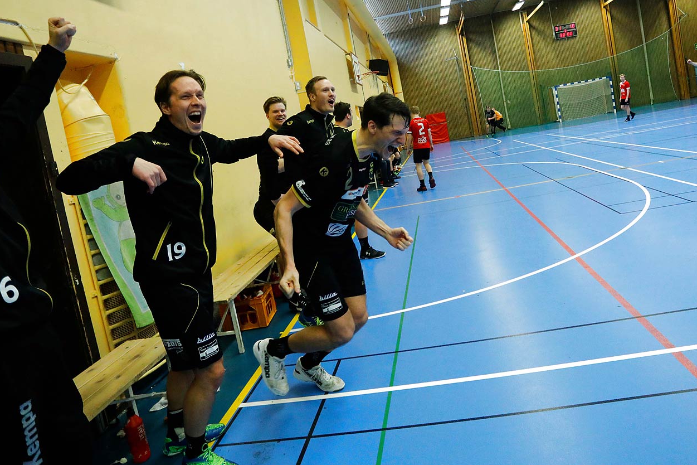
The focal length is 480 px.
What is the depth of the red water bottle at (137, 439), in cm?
278.3
